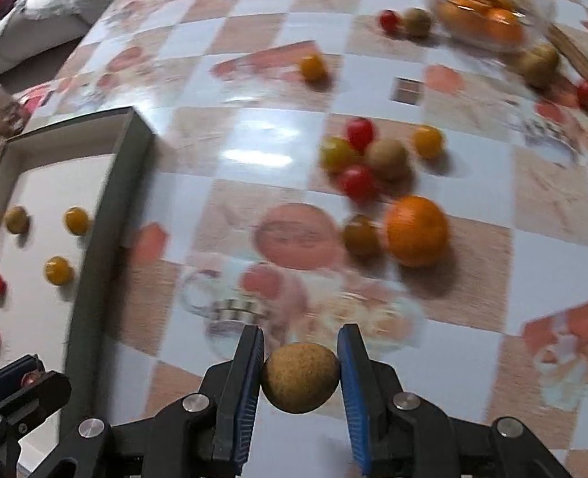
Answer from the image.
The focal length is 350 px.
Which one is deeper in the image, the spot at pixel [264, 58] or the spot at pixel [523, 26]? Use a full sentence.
For the spot at pixel [523, 26] versus the spot at pixel [264, 58], the deeper object is the spot at pixel [264, 58].

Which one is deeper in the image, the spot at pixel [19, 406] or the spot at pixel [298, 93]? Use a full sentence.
For the spot at pixel [298, 93] versus the spot at pixel [19, 406], the deeper object is the spot at pixel [298, 93].

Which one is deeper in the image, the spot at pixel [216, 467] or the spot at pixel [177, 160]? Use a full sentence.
For the spot at pixel [177, 160] versus the spot at pixel [216, 467], the deeper object is the spot at pixel [177, 160].

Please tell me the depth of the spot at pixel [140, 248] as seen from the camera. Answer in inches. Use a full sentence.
The estimated depth of the spot at pixel [140, 248] from the camera is 9.2 inches.

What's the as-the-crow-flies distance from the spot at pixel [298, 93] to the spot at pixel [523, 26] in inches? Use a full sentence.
The real-world distance between the spot at pixel [298, 93] and the spot at pixel [523, 26] is approximately 7.3 inches.

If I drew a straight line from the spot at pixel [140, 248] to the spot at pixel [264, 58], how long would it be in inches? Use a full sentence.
The distance separating the spot at pixel [140, 248] and the spot at pixel [264, 58] is roughly 7.4 inches.

